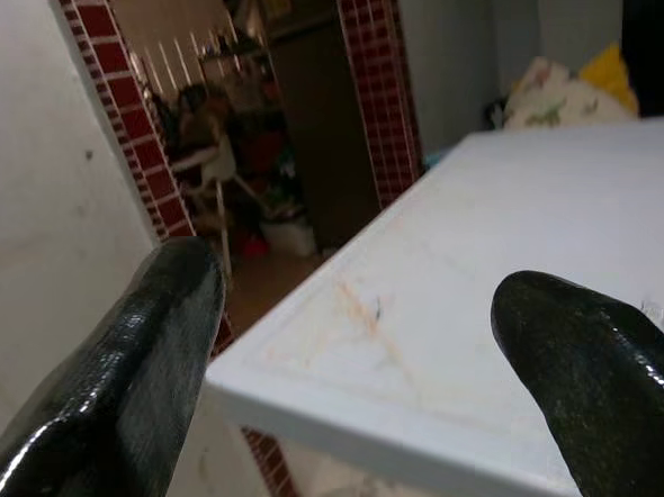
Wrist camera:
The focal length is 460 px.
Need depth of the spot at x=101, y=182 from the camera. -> 71.3 centimetres
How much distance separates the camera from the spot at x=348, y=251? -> 56.9 centimetres
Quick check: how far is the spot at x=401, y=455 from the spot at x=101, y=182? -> 63.2 centimetres
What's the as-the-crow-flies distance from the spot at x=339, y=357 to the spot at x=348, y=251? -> 21.2 centimetres
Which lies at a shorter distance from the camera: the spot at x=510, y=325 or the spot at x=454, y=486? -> the spot at x=510, y=325
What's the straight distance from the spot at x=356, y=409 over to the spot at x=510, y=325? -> 24.1 centimetres
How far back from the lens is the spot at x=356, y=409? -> 31.7 centimetres
